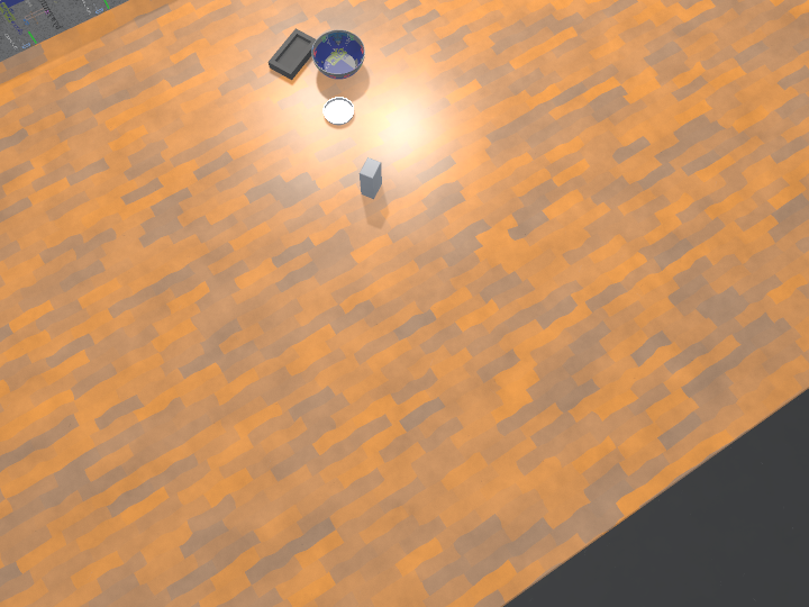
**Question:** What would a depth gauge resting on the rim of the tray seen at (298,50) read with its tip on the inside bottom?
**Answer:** 0.8 centimetres

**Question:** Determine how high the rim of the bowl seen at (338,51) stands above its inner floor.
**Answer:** 3.5 centimetres

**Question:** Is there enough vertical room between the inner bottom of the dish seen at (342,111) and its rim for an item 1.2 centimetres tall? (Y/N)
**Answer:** N

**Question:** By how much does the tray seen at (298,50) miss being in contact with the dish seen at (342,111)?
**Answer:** 7.6 centimetres

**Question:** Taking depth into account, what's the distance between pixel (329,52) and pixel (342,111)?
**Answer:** 11.3 centimetres

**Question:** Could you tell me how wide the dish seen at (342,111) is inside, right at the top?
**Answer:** 4.8 centimetres

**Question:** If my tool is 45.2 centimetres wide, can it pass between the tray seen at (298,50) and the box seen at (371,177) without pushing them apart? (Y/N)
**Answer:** N

